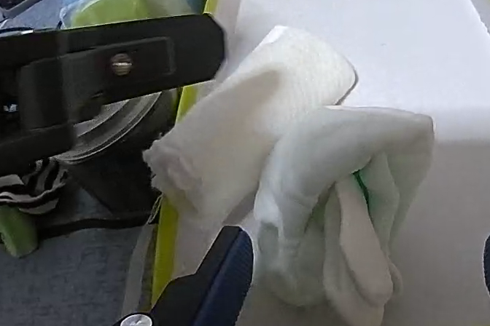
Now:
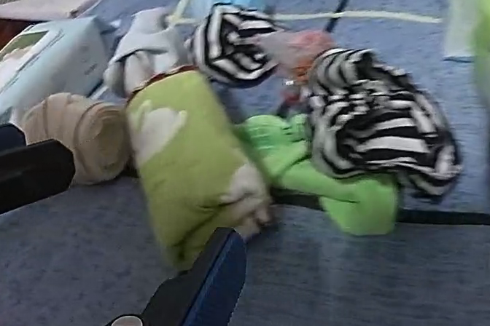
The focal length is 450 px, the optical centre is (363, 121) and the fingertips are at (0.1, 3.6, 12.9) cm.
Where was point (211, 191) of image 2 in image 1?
out of view
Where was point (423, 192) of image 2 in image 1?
[34, 214]
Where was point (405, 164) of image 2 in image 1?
[1, 198]
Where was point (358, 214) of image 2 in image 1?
[10, 241]
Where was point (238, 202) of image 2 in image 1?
out of view
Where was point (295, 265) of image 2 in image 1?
out of view
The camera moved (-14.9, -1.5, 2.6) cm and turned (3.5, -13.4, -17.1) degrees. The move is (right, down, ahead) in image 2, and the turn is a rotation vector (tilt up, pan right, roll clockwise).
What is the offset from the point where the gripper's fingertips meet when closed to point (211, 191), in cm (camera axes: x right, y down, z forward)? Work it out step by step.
Match in image 1: out of view, so can't triangulate
Estimated depth ≈ 16.9 cm
Right of the camera ≈ -6.0 cm
Down from the camera ≈ 2.8 cm
Offset = (right, down, depth) - fingertips = (-6.0, 2.8, 16.9) - (0.1, 3.6, 12.9) = (-6.1, -0.8, 4.0) cm
Between the fingers? no
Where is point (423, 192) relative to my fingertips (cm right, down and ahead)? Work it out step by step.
Match in image 1: (34, 214)
Lens distortion: too large to triangulate
Estimated depth ≈ 17.9 cm
Right of the camera = (x - centre x) × depth / focal length = (423 - 363) × 17.9 / 450 = 2.4 cm
Down from the camera = (y - centre y) × depth / focal length = (192 - 121) × 17.9 / 450 = 2.8 cm
Offset = (right, down, depth) - fingertips = (2.4, 2.8, 17.9) - (0.1, 3.6, 12.9) = (2.3, -0.8, 5.0) cm
Between the fingers? no
